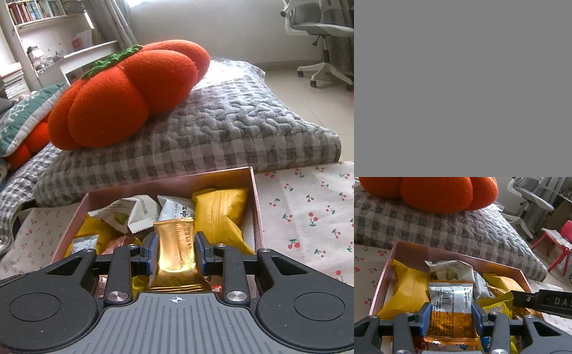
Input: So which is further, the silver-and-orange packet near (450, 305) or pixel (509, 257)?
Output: pixel (509, 257)
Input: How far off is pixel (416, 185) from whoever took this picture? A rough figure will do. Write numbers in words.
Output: twenty-five centimetres
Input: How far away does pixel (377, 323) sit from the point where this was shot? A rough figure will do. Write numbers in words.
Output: eight centimetres
